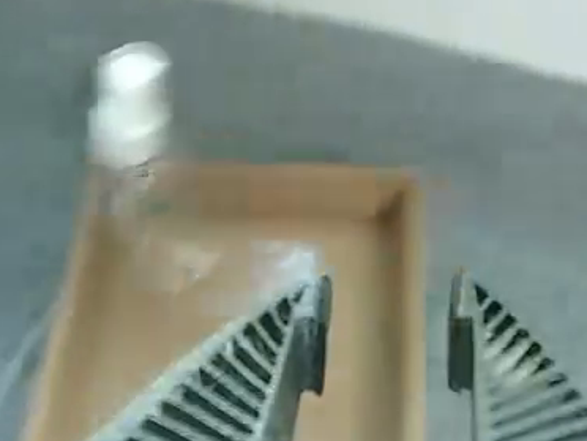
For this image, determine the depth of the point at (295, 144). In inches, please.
15.7
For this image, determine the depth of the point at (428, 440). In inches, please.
12.9
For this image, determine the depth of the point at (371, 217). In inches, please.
14.8
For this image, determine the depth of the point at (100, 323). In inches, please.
13.8
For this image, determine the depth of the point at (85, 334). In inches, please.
13.3
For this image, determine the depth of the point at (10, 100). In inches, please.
16.6
